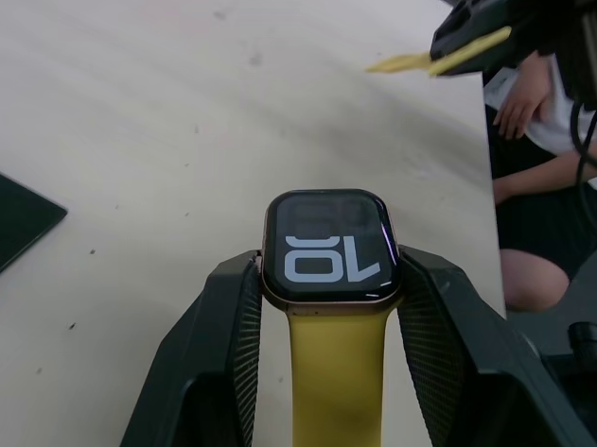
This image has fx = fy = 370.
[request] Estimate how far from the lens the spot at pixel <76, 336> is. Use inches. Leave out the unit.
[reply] 4.9
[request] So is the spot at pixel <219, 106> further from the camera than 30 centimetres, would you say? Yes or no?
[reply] no
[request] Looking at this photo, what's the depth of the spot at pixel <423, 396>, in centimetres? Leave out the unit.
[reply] 7.7
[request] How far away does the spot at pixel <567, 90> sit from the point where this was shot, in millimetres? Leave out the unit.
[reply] 175
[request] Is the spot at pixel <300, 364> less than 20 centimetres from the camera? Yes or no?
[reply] yes
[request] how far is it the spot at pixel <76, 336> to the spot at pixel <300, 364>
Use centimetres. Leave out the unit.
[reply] 8.5
